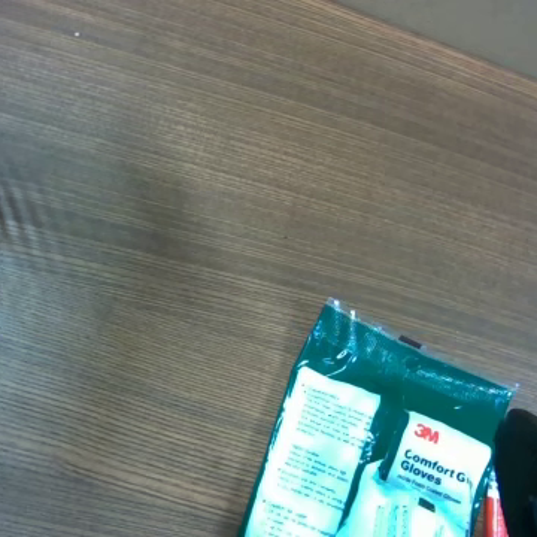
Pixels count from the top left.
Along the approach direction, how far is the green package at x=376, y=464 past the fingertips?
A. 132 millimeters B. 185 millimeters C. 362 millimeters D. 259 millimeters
A
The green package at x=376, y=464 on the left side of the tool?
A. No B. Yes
A
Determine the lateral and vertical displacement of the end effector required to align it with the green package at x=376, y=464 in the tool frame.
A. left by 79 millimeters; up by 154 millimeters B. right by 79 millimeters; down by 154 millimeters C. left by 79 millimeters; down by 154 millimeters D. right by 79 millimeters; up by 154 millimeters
B
